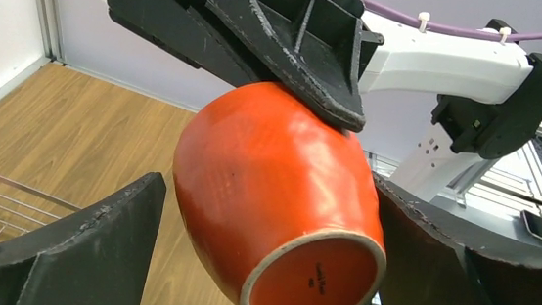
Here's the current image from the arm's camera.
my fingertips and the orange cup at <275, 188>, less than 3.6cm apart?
No.
